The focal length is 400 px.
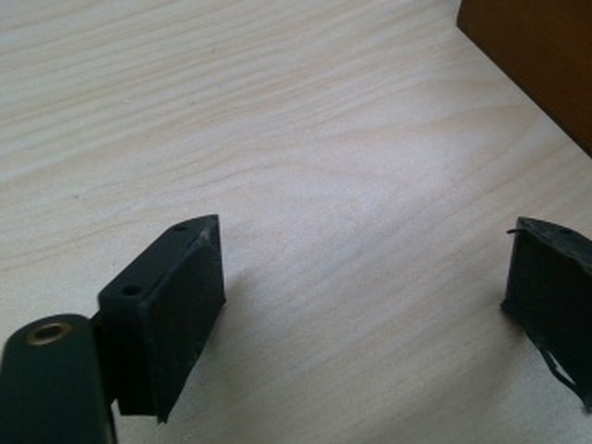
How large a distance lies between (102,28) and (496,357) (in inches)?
7.02

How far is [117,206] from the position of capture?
122 millimetres

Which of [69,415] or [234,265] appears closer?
[69,415]

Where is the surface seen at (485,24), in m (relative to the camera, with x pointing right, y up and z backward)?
(0.067, 0.070, -0.135)

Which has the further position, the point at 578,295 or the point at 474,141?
the point at 474,141

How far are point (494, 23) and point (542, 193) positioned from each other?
2.47 inches

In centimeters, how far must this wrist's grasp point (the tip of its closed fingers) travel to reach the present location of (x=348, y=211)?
1.2

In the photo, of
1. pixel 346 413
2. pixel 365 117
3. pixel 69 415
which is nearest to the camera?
pixel 69 415

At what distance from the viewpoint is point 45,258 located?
116 mm

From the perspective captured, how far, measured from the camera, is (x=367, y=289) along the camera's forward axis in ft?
0.338

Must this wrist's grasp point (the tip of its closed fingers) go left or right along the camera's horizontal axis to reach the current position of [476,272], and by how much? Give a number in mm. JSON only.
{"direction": "right", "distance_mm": 28}

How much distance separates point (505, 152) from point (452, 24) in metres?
0.063

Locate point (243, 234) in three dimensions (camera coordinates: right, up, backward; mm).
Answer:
(-14, -3, -114)

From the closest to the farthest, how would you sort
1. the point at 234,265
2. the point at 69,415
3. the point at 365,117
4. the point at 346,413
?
the point at 69,415, the point at 346,413, the point at 234,265, the point at 365,117

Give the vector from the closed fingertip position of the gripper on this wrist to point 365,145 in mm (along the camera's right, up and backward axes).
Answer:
(2, 32, -14)

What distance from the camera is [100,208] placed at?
12.2 centimetres

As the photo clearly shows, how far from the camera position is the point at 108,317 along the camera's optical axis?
0.064 meters

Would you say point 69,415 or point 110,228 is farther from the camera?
point 110,228

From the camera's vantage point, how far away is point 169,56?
152 millimetres

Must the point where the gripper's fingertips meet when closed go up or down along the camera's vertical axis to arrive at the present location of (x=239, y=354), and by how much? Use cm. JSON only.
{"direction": "down", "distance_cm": 2.4}

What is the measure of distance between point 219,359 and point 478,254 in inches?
2.84

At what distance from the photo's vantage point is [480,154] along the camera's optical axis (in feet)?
0.396

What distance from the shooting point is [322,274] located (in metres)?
0.106

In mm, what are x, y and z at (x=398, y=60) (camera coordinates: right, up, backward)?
(38, 59, -143)

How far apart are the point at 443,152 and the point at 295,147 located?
4.6 centimetres

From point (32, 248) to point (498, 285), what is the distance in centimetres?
12.7

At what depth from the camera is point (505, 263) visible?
103 millimetres
